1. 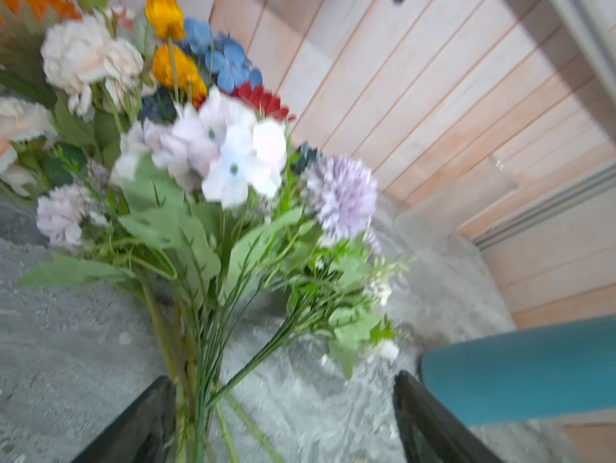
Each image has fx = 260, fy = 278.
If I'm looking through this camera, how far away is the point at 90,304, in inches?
8.0in
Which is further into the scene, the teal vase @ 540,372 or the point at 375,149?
the point at 375,149
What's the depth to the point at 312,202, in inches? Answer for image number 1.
7.8in
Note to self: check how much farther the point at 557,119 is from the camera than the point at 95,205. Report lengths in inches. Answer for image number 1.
17.4in
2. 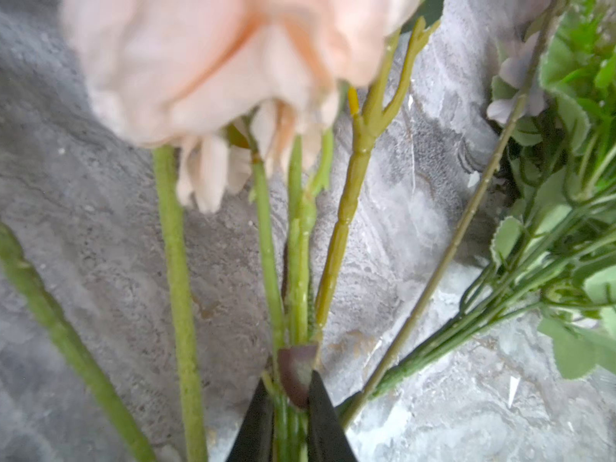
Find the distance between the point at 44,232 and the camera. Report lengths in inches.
3.0in
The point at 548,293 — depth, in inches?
5.4in
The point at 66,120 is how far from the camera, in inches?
3.1in
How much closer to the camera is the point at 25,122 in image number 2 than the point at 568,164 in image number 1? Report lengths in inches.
24.2in
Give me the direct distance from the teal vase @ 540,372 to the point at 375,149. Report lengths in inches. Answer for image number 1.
17.5in
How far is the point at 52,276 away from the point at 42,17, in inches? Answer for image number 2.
3.1in
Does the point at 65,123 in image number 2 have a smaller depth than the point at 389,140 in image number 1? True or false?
true
